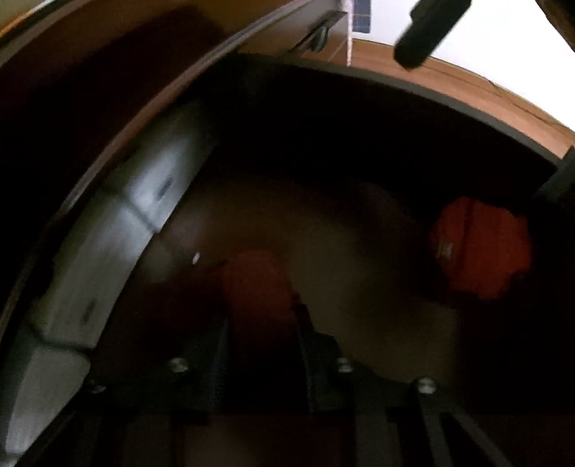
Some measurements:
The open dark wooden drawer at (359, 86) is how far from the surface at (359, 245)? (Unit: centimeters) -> about 10.3 centimeters
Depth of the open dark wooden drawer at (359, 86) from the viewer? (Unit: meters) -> about 0.143 meters
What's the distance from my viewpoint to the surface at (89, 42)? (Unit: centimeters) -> about 6.1 centimeters
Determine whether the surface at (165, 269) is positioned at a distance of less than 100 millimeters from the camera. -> no
